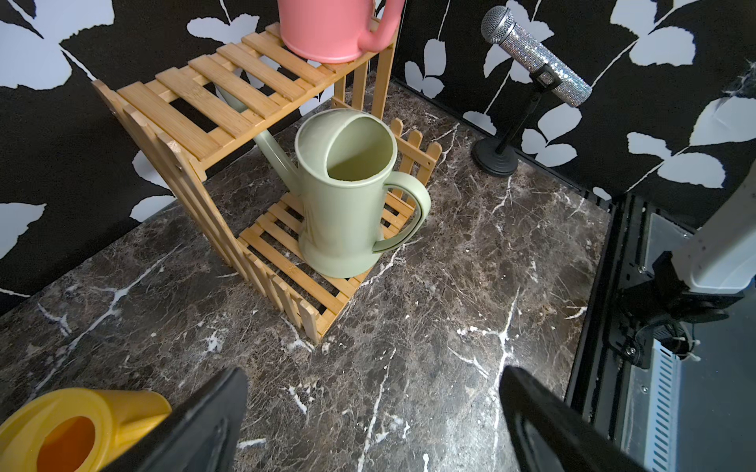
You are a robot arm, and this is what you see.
**Question:** To center the gripper on the pink can @ [327, 33], go left or right?
**Answer:** left

**Question:** Along the approach vector, what's the offset from the TCP to the pink can @ [327, 33], in centimetres? Round it.
**Answer:** 24 centimetres

**Question:** What's the image-vertical offset of the pink can @ [327, 33] from the gripper's line in the wrist camera, in centimetres? Round it.
**Answer:** up by 13 centimetres

